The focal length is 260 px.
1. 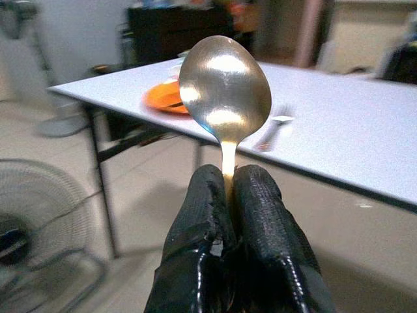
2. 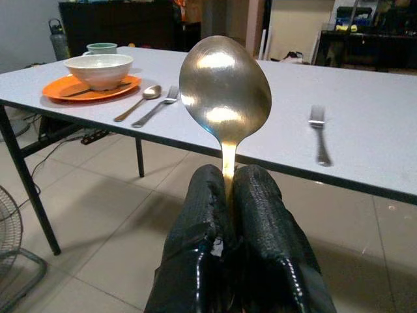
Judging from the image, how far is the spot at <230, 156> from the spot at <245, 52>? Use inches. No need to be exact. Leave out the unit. 2
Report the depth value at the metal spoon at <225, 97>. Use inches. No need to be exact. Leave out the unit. 5
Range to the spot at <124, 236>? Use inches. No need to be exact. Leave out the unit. 42
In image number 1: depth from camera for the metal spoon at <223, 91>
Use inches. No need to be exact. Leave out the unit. 5
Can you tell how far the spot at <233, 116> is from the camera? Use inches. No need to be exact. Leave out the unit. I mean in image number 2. 5
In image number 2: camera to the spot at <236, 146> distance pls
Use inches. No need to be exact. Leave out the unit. 5
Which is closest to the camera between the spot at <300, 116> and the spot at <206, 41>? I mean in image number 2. spot at <206, 41>
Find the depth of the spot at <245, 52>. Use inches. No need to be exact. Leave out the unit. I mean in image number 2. 5
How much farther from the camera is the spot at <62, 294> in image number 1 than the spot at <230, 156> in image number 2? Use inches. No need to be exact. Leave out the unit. 30
